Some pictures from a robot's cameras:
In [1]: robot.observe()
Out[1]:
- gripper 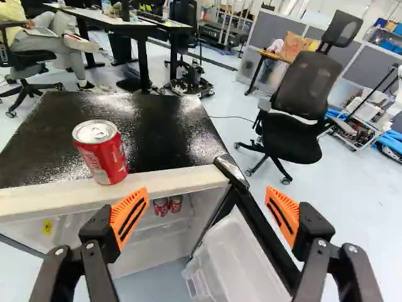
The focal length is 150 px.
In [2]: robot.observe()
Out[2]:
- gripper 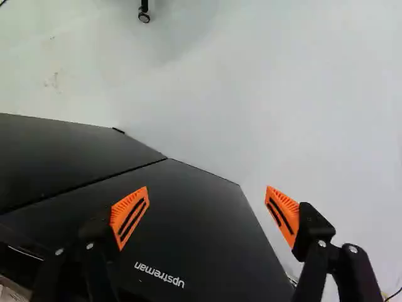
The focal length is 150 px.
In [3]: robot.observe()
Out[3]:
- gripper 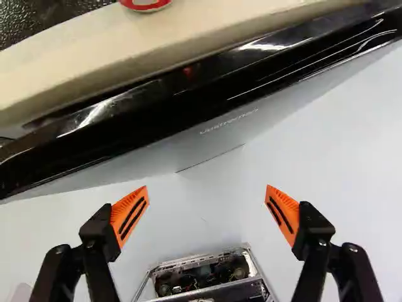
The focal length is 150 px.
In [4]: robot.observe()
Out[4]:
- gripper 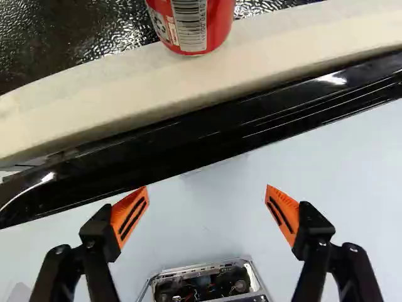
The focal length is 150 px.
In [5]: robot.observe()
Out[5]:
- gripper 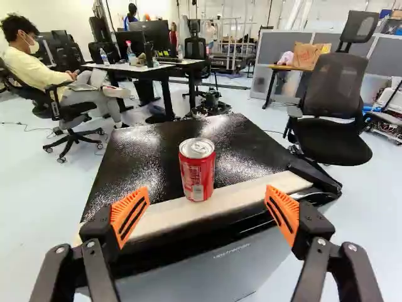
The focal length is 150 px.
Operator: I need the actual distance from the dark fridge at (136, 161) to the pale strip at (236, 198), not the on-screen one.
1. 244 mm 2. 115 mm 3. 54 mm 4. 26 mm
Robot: 1
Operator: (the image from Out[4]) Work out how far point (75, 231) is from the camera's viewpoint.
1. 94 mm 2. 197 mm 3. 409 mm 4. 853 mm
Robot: 4
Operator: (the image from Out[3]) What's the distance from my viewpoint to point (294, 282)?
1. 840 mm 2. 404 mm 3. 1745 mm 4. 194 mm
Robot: 1
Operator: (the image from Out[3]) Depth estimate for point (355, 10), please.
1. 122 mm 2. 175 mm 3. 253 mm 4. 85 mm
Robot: 1
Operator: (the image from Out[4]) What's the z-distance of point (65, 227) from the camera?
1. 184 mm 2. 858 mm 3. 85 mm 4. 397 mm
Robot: 2
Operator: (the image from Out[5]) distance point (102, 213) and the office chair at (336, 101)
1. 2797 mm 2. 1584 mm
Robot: 2
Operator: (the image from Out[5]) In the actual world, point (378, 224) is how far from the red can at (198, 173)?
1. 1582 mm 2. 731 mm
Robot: 1
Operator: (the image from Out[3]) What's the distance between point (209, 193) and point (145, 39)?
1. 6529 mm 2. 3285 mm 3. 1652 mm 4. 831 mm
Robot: 4
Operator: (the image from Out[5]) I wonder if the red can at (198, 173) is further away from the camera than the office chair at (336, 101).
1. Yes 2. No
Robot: 2
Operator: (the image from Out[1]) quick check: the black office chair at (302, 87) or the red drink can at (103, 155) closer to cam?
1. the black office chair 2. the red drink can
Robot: 2
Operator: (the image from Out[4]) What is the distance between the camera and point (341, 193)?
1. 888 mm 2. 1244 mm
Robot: 1
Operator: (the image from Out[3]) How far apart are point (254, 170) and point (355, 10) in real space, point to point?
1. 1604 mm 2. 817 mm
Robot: 2
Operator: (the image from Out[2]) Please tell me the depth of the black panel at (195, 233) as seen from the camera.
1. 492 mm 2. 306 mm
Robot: 2
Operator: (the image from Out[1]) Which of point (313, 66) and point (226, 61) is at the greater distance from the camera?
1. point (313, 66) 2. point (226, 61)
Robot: 2
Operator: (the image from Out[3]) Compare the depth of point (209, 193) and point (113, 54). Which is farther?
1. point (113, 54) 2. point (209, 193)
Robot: 2
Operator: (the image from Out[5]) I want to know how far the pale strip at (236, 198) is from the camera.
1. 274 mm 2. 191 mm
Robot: 1
